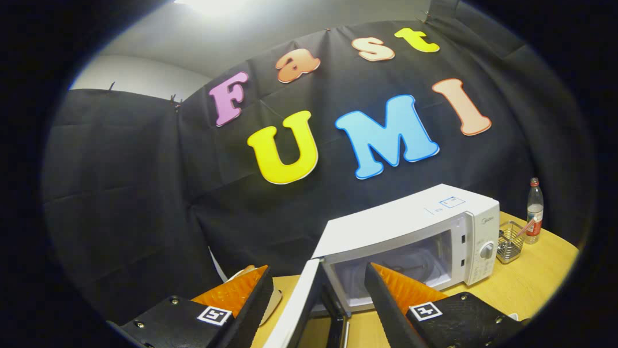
Operator: What is the true 3D distance from the point at (208, 77) to the point at (263, 250)?
(A) 5453 mm (B) 2520 mm
Robot: B
Operator: How far is the point at (375, 150) from me, looking through this camera?
(A) 706 mm (B) 327 mm (C) 1525 mm (D) 151 mm
Robot: A
Operator: Give the depth of the point at (461, 247) relative to the camera.
(A) 105 mm (B) 65 mm (C) 272 mm (D) 169 mm
Robot: C
Operator: From where the camera stands, is the point at (208, 77) or the point at (182, 213) closer?
(A) the point at (208, 77) (B) the point at (182, 213)
Robot: B
Operator: Ranking the point at (459, 199) and the point at (263, 250) by distance from the camera, which comes out farther?
(A) the point at (263, 250) (B) the point at (459, 199)
Robot: A
Operator: From the camera, how far is the point at (431, 121)?
(A) 1271 mm (B) 621 mm
Robot: B
